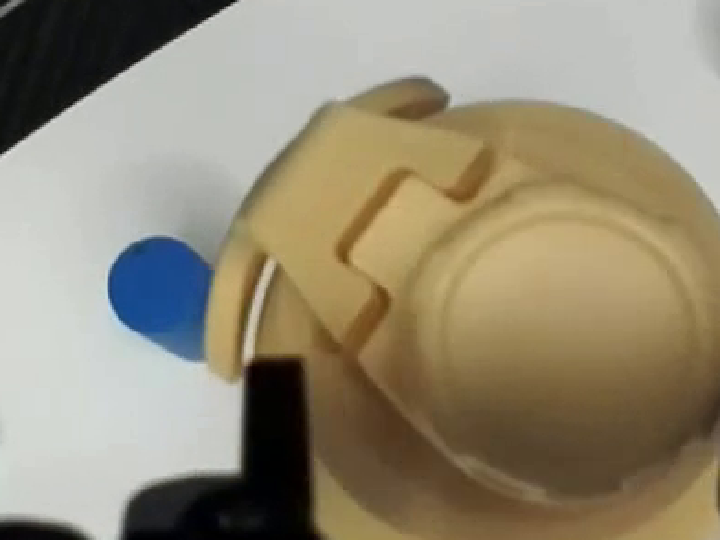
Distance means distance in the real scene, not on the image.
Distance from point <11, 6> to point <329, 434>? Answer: 40.3 inches.
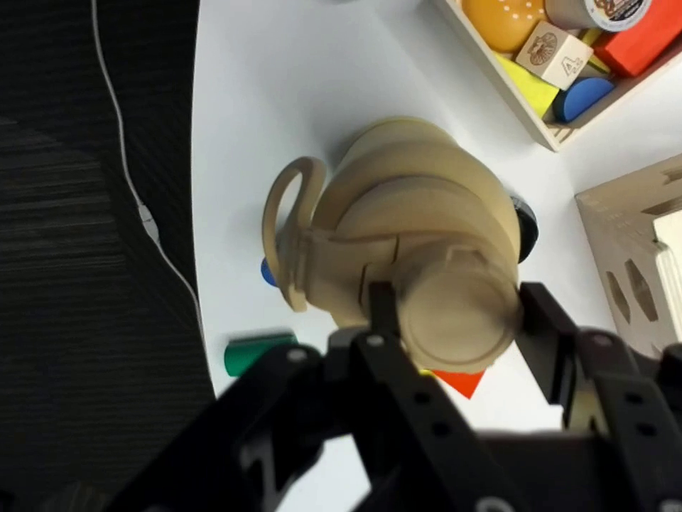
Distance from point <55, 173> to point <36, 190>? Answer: 2.4 inches.
